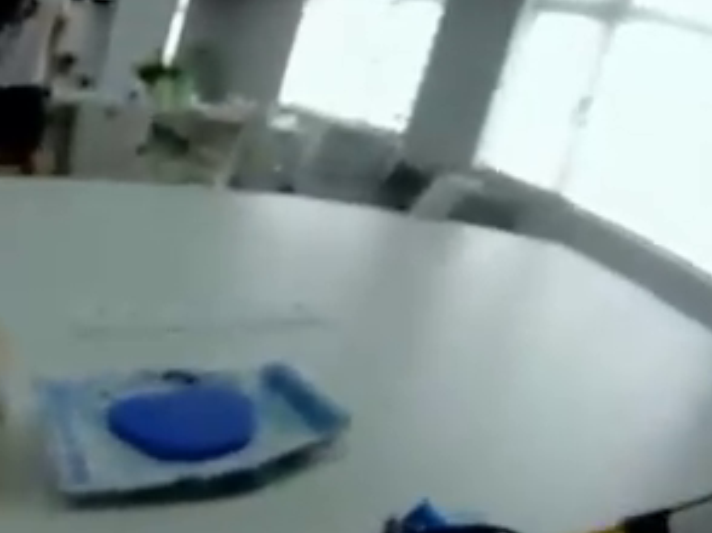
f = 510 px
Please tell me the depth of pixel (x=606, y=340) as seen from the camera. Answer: 89.4 centimetres.
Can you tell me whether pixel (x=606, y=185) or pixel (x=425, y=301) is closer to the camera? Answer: Pixel (x=425, y=301).
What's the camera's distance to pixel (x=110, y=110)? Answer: 265.7 centimetres.
